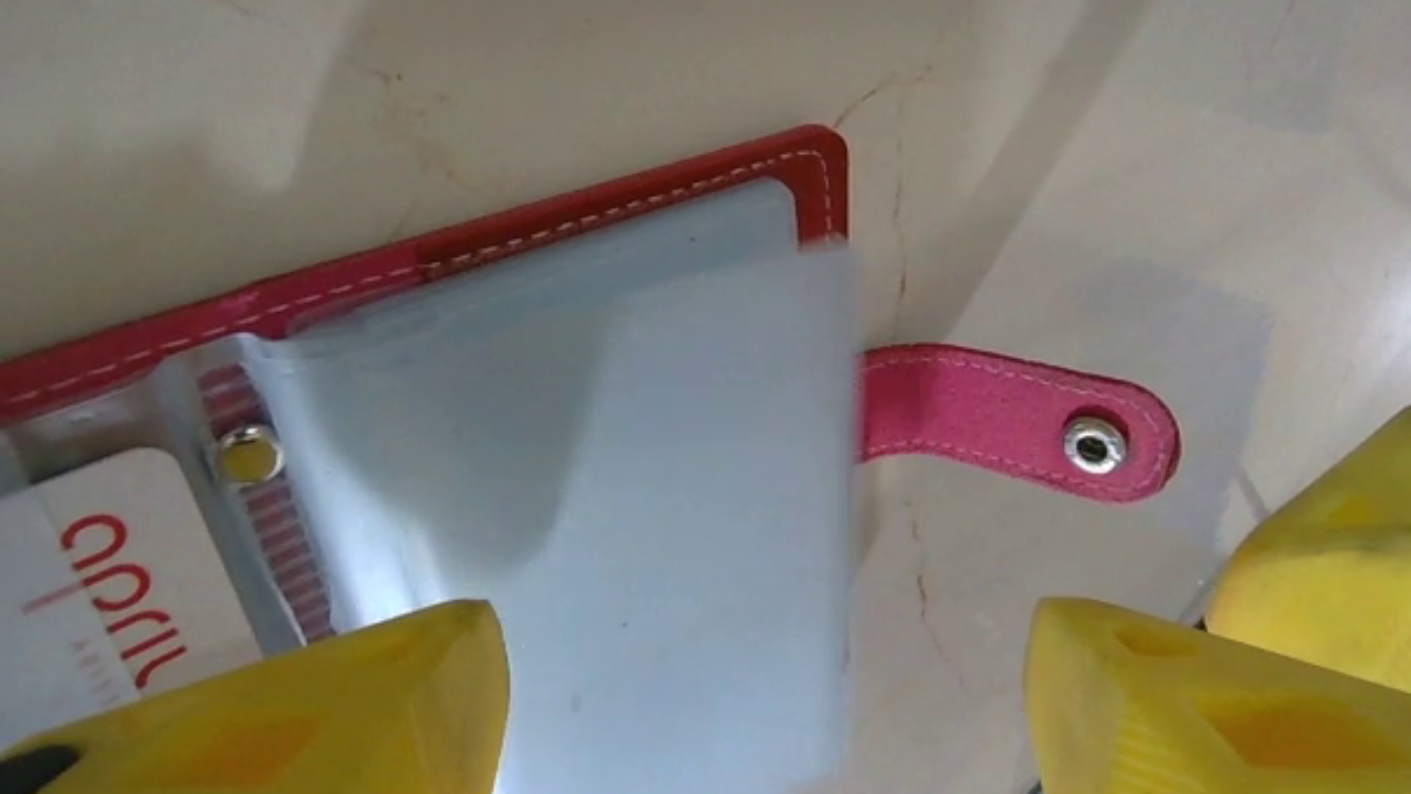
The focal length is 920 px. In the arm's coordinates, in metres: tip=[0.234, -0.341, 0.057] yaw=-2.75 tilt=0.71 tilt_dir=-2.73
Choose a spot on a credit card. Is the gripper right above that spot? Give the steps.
Credit card: pixel (106, 589)
Spot straight below the gripper: (592, 497)
Gap right in the image ≈ -0.049 m
Gap up in the image ≈ 0.015 m, ignoring height (the point only appears below the landing spot because of the viewpoint)
Image right, in the arm's axes = (cos(yaw), sin(yaw)) = (cos(-2.75), sin(-2.75)) = (-0.924, -0.382)
Image up, in the arm's axes = (-sin(yaw), cos(yaw)) = (0.382, -0.924)
Move = gap right * image right + gap up * image up = -0.049 * (-0.924, -0.382) + 0.015 * (0.382, -0.924) = (0.051, 0.005) m
Target = tip + move = (0.234, -0.341) + (0.051, 0.005) = (0.285, -0.336) m
Length of the move = sqrt(0.051^2 + 0.005^2) = 0.051 m
Lined up (within 0.02 m)? 0.051 >= 0.02, so no
